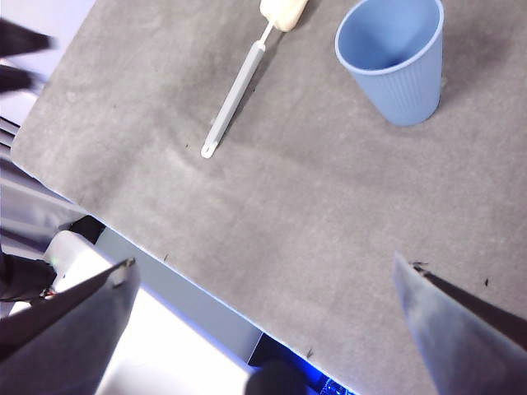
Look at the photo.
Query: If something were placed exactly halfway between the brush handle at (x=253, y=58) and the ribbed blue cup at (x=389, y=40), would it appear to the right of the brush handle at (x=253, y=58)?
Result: yes
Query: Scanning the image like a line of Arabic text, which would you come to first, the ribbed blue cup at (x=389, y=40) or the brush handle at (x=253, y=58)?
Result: the ribbed blue cup
